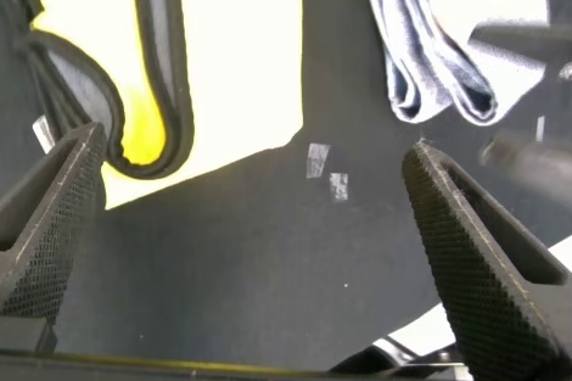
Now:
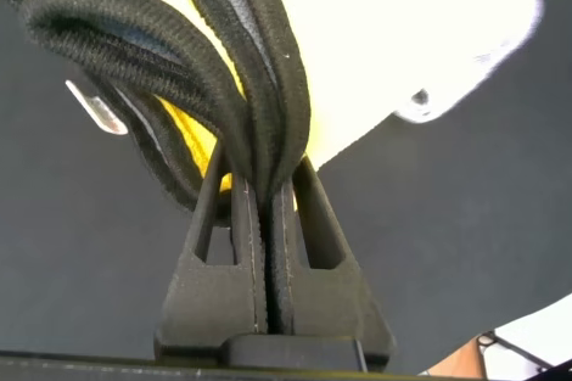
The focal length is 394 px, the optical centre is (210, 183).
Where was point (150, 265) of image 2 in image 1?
[245, 203]
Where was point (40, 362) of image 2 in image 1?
on the gripper
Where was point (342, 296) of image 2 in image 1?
on the gripper
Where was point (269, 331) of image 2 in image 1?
on the gripper
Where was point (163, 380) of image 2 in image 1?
on the gripper
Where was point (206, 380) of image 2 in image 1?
on the gripper
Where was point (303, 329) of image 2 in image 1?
on the gripper
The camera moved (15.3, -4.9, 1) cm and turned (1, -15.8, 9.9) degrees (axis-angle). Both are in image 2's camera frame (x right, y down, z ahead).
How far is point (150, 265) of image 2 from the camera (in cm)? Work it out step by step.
Same point in image 1: (245, 203)
Lens distortion: small
With the camera's turn undone = (245, 203) rotated by (-1, 15.8, -9.9) degrees = (364, 195)
Parallax in x = 364 - 150 = 214 px
Pixels from centre = 364 - 210 = 154 px
Depth = (focal length · move right - pixels from centre · move ahead) / parallax = (394 · 15.3 - 154 · 1) / 214 = (6028.2 - 154) / 214 = 5874.2 / 214 = 27.4 cm
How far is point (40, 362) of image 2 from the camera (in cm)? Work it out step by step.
Same point in image 1: it moves with the camera, so can't triangulate
Estimated depth ≈ 4.9 cm
